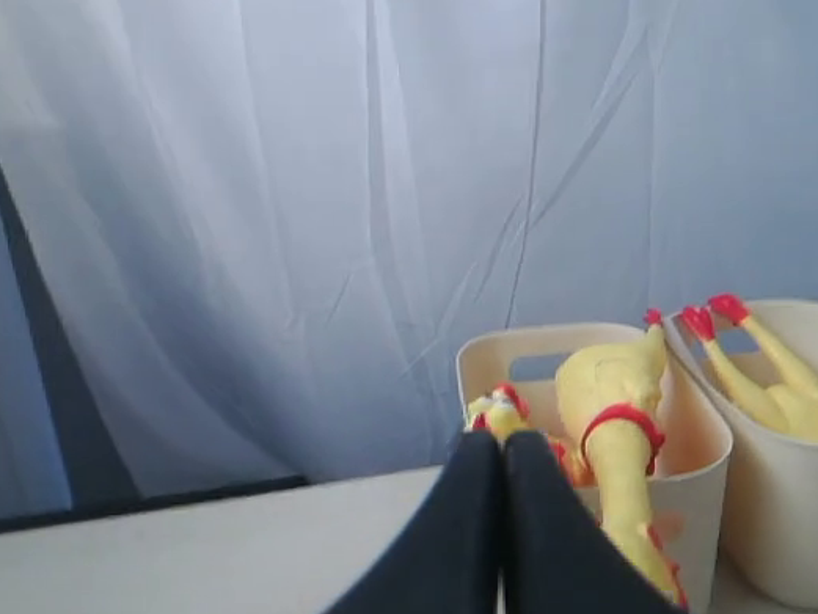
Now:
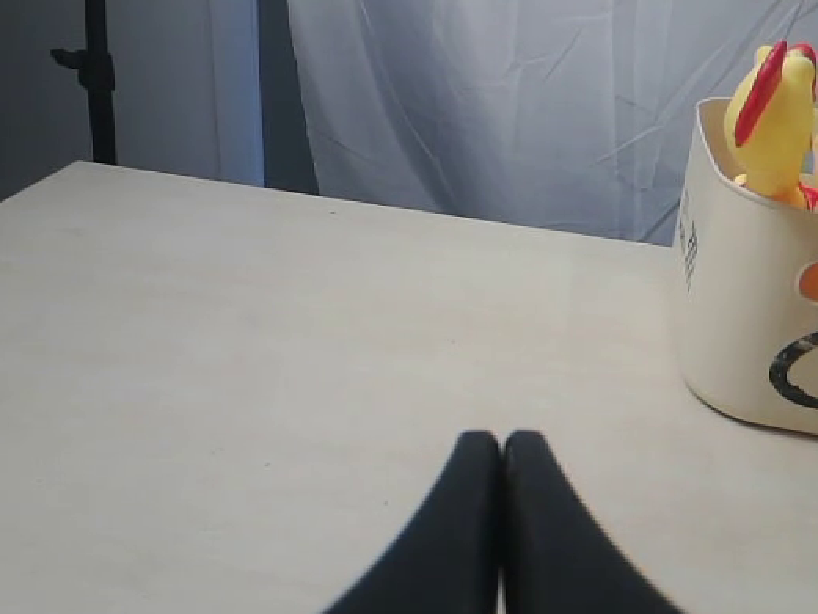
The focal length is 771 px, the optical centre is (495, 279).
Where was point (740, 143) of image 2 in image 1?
hidden
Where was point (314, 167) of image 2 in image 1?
[118, 440]
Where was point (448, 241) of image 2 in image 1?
[266, 524]
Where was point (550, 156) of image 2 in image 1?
[350, 384]
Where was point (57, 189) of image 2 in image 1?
out of view
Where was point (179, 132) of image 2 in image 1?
out of view
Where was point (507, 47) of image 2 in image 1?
[285, 302]
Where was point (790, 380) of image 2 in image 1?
hidden
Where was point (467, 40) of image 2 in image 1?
[245, 303]
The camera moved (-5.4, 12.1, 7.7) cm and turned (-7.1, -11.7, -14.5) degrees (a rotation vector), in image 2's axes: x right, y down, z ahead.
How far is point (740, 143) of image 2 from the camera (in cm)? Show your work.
In image 1: hidden, so can't triangulate
Depth ~ 34.5 cm
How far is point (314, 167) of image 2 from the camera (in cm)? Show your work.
In image 1: (118, 440)
Lens distortion: small
Corrected for the turn = (118, 440) rotated by (7.1, 11.7, 14.5) degrees = (285, 263)
Parallax in y = 263 - 167 = 96 px
Pixels from centre = 263 - 279 = -16 px
Depth = (focal length * move down - pixels from centre * move ahead) / parallax = (771 * 12.1 - (-16) * 7.7) / 96 = (9329.1 - (-123.2)) / 96 = 9452.3 / 96 = 98.5 cm
